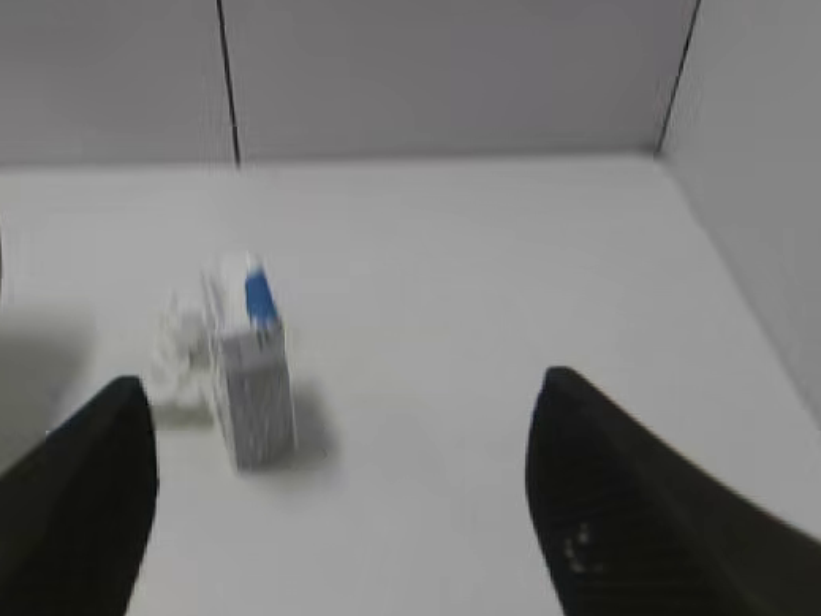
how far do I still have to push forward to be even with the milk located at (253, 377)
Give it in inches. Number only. 10.0
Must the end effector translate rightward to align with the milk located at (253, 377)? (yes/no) no
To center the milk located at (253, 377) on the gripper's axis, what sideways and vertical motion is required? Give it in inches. left: 1.8, then down: 5.8
